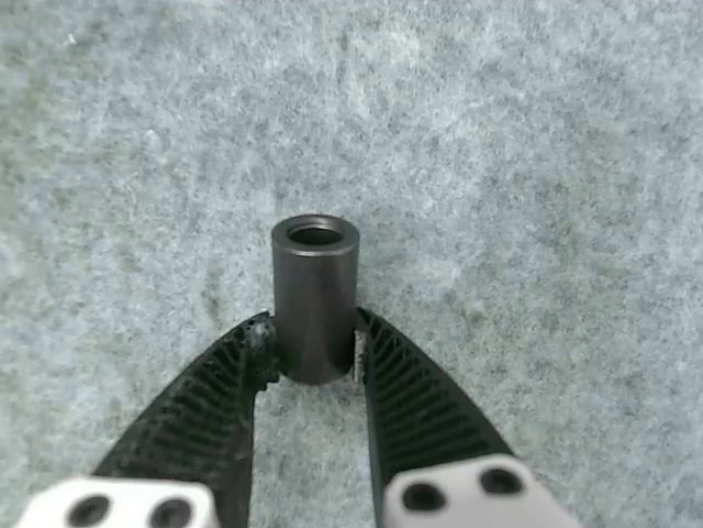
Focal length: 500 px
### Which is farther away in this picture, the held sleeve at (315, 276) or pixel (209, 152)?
pixel (209, 152)

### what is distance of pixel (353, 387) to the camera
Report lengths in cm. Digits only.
13.8

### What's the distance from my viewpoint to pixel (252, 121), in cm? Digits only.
12.7

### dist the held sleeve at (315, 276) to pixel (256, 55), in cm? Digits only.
6.1

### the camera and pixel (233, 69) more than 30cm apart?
no

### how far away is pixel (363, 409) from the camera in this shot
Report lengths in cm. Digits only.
14.0

